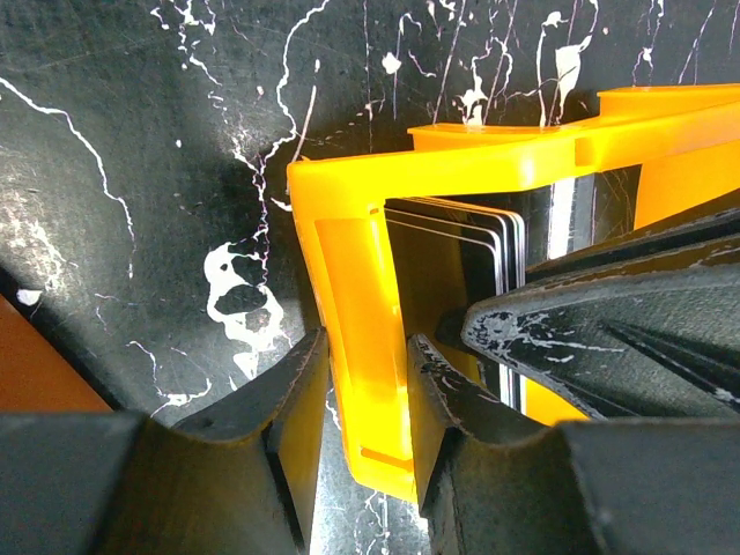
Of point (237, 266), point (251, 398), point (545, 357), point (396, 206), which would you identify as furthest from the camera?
point (237, 266)

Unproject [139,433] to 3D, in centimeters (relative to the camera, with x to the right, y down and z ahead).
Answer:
(-1.7, 1.1, 3.3)

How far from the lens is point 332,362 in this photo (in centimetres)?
14.9

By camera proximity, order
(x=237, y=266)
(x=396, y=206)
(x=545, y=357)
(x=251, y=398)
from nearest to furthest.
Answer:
(x=251, y=398), (x=545, y=357), (x=396, y=206), (x=237, y=266)

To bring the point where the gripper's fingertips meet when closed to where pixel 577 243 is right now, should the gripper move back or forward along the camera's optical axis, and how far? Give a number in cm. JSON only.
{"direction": "forward", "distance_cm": 6.5}

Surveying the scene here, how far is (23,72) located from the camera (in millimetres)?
117

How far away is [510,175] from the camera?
0.318ft

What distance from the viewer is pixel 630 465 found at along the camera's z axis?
0.102 ft

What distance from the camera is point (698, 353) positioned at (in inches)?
3.64

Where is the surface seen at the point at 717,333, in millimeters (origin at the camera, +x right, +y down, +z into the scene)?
(69, 10, 89)

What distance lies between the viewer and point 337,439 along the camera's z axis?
19.9 cm

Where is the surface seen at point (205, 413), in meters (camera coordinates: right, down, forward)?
(-0.029, 0.023, 0.079)

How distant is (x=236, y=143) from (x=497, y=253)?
8.8 centimetres

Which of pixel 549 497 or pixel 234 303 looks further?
pixel 234 303

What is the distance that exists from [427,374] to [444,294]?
0.036 metres

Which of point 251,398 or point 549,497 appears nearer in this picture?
point 549,497

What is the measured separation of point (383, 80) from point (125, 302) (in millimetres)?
113

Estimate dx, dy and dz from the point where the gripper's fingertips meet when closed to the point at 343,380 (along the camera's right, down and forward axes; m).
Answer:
(-0.007, 0.013, 0.000)

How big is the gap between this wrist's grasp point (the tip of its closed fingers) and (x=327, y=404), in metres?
0.055

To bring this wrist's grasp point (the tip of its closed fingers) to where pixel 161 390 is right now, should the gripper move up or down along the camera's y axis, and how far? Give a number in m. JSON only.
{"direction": "down", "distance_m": 0.019}

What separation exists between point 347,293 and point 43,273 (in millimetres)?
91

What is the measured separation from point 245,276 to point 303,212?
0.043 m

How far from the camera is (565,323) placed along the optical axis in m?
0.105

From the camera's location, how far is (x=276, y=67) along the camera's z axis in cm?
14.0

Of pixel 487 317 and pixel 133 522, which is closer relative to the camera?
pixel 133 522

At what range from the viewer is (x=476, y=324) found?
0.384 feet
